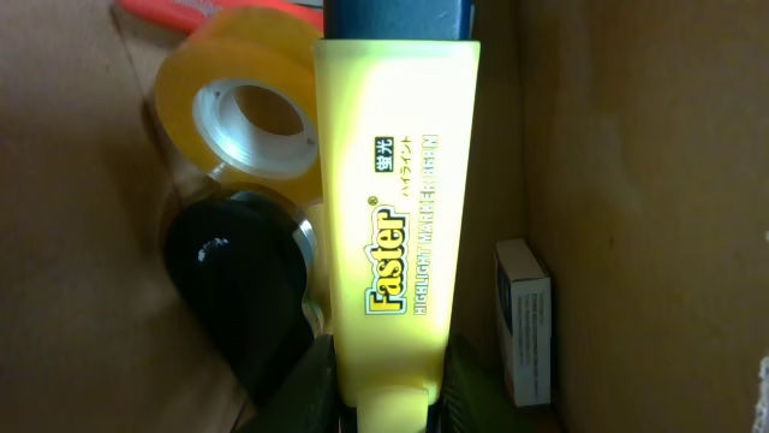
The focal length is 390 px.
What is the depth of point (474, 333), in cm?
15.9
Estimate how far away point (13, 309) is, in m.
0.091
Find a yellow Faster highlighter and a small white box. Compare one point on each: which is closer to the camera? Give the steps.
Yellow Faster highlighter: at (397, 206), depth ≈ 6.4 cm
Small white box: at (526, 314), depth ≈ 12.6 cm
Comparison: 6.4 < 12.6
Answer: yellow Faster highlighter
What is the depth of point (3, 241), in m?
0.092
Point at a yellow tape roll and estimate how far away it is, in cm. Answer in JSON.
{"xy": [245, 102], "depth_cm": 11.1}
